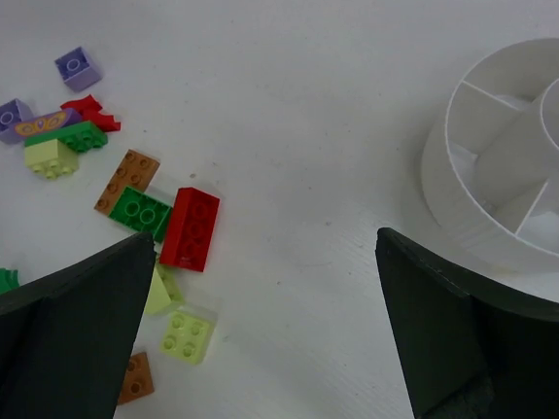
Is the small green brick at (189, 335) too wide to fit in the gripper, which opens to 10 millimetres?
a) No
b) Yes
b
Vertically in the image, from the pale yellow-green brick at (50, 158) to the purple brick at (78, 71): up or down?
a) up
b) down
a
Looking at this image, is the small green brick at (189, 335) placed to the right or the left of the purple brick at (78, 71)?
a) right
b) left
a
Identify the direction, left or right, in which the pale yellow-green brick at (50, 158) must move to be horizontally centred in the picture.
a) left
b) right
b
Is the 80 millimetres opening of the gripper too small for the purple brick at (78, 71)?
a) No
b) Yes
a
If someone slid the pale yellow-green brick at (50, 158) over to the small green brick at (189, 335), would it travel up or down in the frame?
a) down
b) up
a
